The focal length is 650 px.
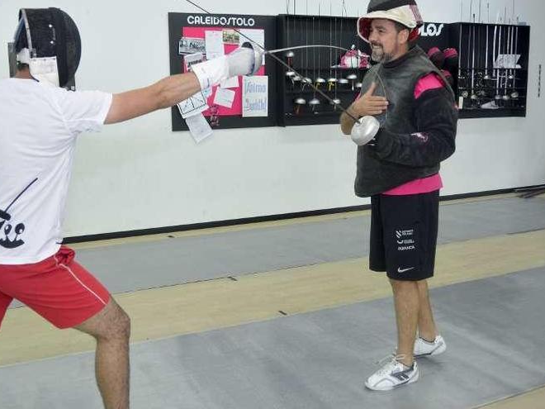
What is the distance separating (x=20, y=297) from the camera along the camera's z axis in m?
1.74

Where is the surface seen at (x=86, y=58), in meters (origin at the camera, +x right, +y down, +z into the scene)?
(-1.33, -1.05, 4.63)

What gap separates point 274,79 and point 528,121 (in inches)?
118

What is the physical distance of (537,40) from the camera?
6.71 meters

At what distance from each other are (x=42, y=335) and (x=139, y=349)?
1.71 ft

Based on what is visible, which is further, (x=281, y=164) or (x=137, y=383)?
(x=281, y=164)

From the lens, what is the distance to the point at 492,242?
4.75 metres

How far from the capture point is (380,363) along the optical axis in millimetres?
2720

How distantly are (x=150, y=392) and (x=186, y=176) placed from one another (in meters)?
2.83

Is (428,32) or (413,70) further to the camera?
(428,32)

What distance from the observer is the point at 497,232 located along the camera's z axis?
505cm

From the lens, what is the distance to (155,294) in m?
3.63

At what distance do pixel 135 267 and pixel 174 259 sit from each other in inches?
11.3

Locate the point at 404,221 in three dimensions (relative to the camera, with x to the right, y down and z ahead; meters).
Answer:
(0.49, 0.06, 2.43)

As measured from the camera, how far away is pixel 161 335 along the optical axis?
3.05 meters

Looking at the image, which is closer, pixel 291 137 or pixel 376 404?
pixel 376 404

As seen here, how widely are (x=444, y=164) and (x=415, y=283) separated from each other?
4.00 meters

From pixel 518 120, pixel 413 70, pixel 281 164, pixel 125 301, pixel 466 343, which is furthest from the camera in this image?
pixel 518 120

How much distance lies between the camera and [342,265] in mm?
4185

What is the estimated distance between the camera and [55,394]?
245cm

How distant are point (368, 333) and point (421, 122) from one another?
3.83 ft

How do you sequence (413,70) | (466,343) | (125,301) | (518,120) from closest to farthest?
1. (413,70)
2. (466,343)
3. (125,301)
4. (518,120)

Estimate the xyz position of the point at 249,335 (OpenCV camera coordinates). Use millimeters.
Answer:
(-106, 612, 3022)
